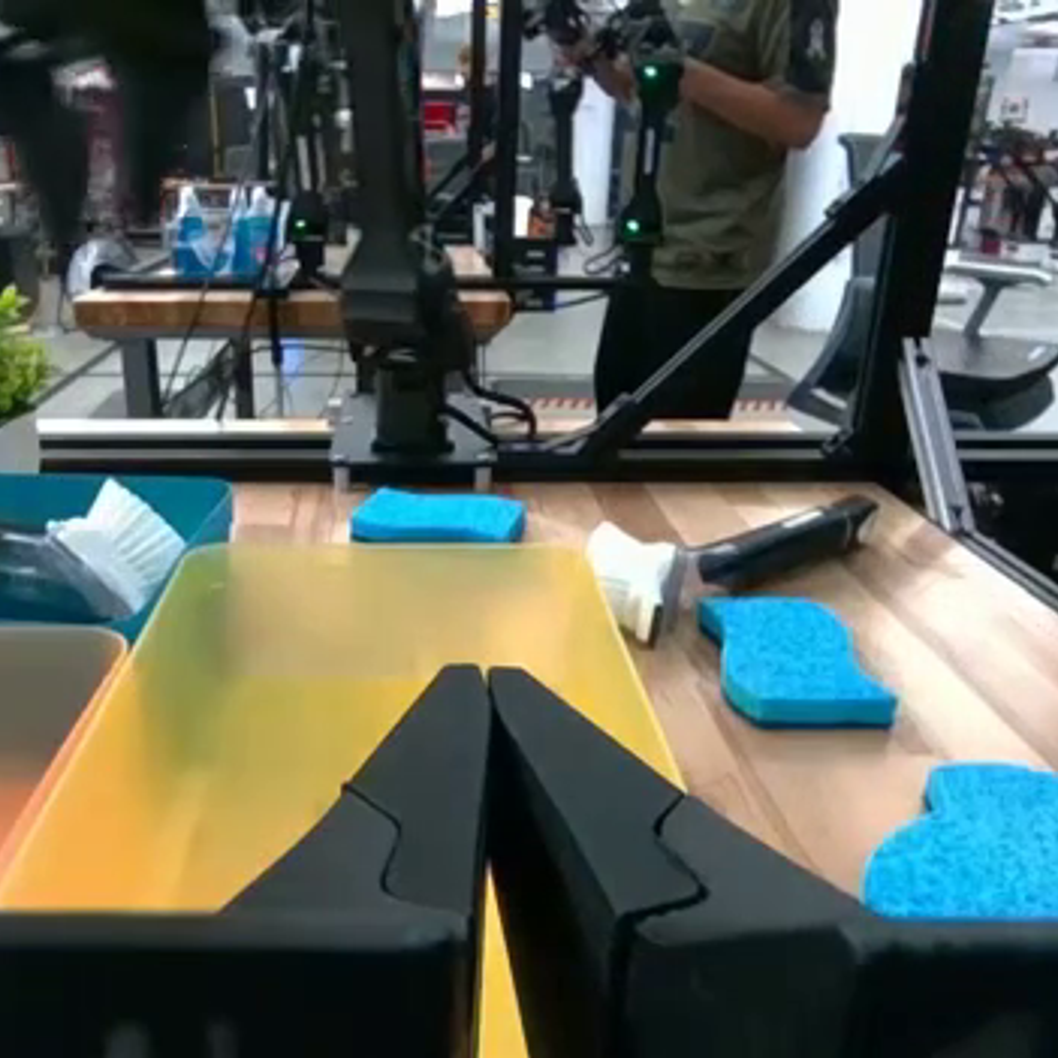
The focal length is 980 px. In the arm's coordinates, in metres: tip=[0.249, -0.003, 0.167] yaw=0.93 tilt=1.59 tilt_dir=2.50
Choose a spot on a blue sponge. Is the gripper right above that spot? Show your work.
Blue sponge: at (1035, 845)
Going straight down, the gripper lands: below the image
Offset right in the image: about 0.218 m
Offset up in the image: about 0.203 m
Image right, in the arm's axes = (cos(yaw), sin(yaw)) = (cos(0.93), sin(0.93)) = (0.598, 0.802)
Image up, in the arm's axes = (-sin(yaw), cos(yaw)) = (-0.802, 0.598)
Move = offset right * image right + offset up * image up = 0.218 * (0.598, 0.802) + 0.203 * (-0.802, 0.598) = (-0.032, 0.296) m
New position = tip + move = (0.249, -0.003) + (-0.032, 0.296) = (0.217, 0.293) m
Length of the move = sqrt((-0.032)^2 + 0.296^2) = 0.298 m
Lined up (within 0.02 m)? 0.298 >= 0.02, so no
